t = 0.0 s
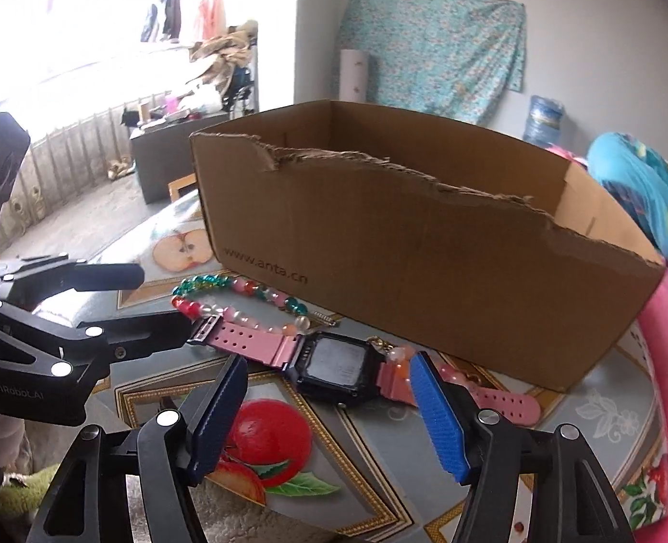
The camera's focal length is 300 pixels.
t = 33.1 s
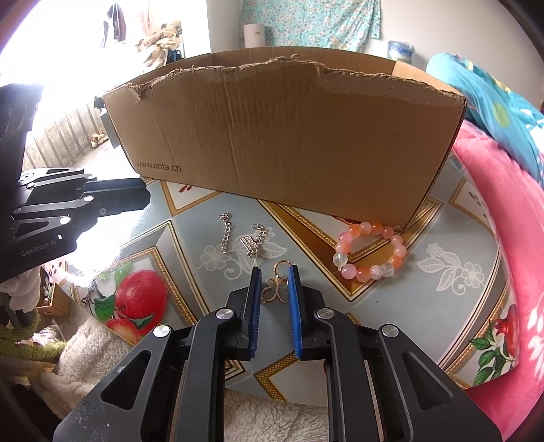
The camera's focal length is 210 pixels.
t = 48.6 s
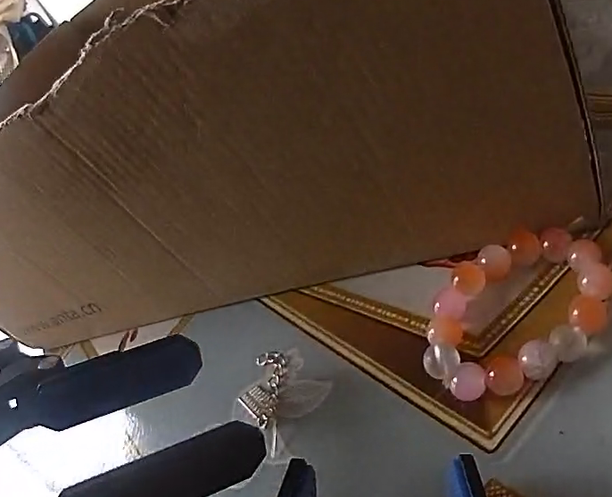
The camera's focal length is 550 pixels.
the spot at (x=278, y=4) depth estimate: 11.4 centimetres
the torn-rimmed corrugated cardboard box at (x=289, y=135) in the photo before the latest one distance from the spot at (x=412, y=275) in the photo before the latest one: 12.6 centimetres
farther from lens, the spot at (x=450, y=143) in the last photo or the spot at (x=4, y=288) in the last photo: The spot at (x=4, y=288) in the last photo
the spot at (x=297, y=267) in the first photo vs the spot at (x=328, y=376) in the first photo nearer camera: The spot at (x=328, y=376) in the first photo
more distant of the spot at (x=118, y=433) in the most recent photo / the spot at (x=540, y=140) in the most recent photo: The spot at (x=118, y=433) in the most recent photo
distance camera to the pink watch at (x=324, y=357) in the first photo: 14.2 centimetres
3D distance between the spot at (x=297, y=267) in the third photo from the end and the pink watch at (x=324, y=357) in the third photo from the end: 6.2 centimetres
